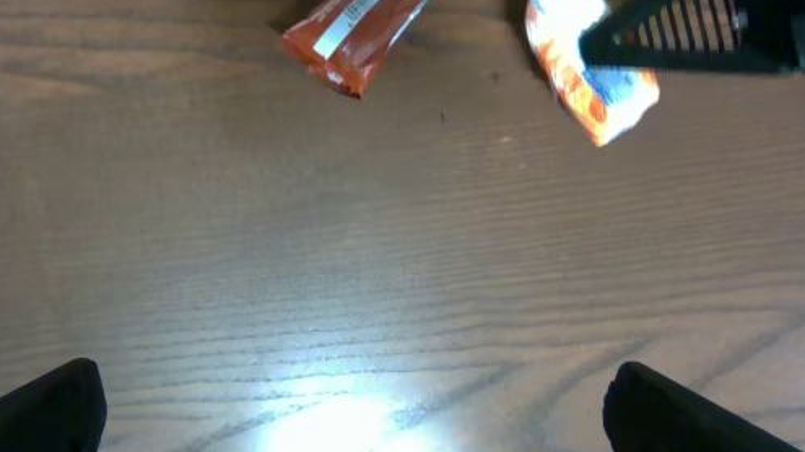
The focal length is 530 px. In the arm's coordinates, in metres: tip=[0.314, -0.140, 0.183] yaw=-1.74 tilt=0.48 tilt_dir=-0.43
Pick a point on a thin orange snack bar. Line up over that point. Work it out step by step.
Thin orange snack bar: at (339, 41)
Going straight down, the gripper lands at: (303, 269)
Error right in the image ≈ 0.015 m
Error up in the image ≈ 0.115 m
Image right, in the arm's axes = (cos(yaw), sin(yaw)) = (cos(-1.74), sin(-1.74)) = (-0.168, -0.986)
Image up, in the arm's axes = (-sin(yaw), cos(yaw)) = (0.986, -0.168)
Move = error right × image right + error up × image up = 0.015 × (-0.168, -0.986) + 0.115 × (0.986, -0.168) = (0.111, -0.034) m
Goal = tip + move = (0.314, -0.140) + (0.111, -0.034) = (0.425, -0.174) m
Distance to move = √(0.111² + (-0.034)²) = 0.116 m
Already lined up (within 0.02 m)? 0.116 ≥ 0.02, so no
